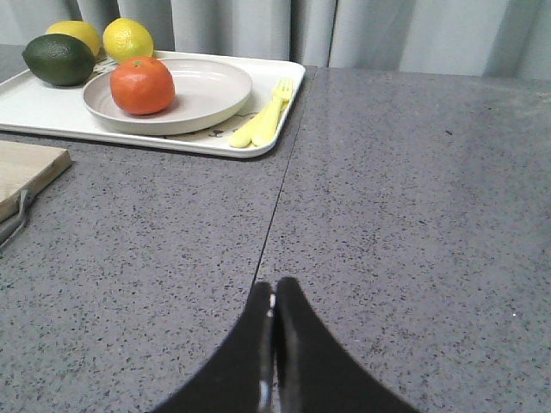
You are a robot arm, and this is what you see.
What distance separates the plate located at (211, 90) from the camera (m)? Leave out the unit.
0.573
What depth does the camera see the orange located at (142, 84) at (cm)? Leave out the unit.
46.6
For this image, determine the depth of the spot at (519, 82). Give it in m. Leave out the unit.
0.611
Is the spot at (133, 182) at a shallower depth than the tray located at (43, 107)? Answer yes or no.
Yes.
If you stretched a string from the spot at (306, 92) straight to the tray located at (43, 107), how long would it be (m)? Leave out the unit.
0.334
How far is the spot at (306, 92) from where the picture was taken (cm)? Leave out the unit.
57.9
